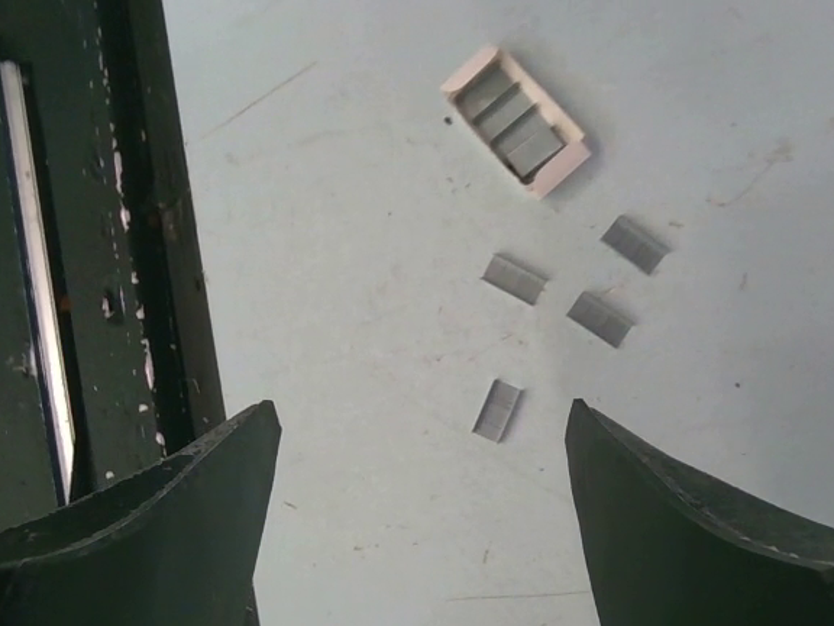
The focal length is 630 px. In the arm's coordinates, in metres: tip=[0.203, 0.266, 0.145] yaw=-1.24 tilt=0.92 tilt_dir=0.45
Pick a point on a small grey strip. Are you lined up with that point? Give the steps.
Small grey strip: at (594, 315)
Going straight down, the gripper lands at: (469, 391)
Offset right in the picture: about 0.055 m
Offset up in the picture: about 0.034 m
Picture right, in the arm's axes = (cos(yaw), sin(yaw)) = (cos(-1.24), sin(-1.24)) = (0.325, -0.946)
Picture up, in the arm's axes = (-sin(yaw), cos(yaw)) = (0.946, 0.325)
Move = offset right * picture right + offset up * picture up = 0.055 * (0.325, -0.946) + 0.034 * (0.946, 0.325) = (0.050, -0.041) m
New position = tip + move = (0.203, 0.266) + (0.050, -0.041) = (0.253, 0.225) m
Distance to move = sqrt(0.050^2 + (-0.041)^2) = 0.065 m
Lined up (within 0.02 m)? 0.065 >= 0.02, so no
